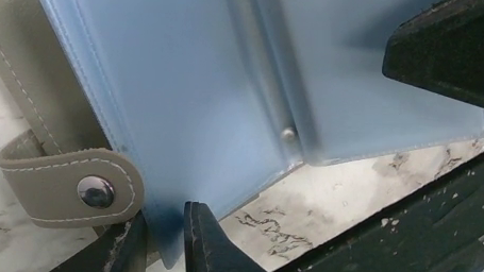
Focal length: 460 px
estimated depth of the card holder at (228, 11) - 14 centimeters
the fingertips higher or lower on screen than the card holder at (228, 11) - lower
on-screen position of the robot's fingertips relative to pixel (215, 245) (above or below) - above
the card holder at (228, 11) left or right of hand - right
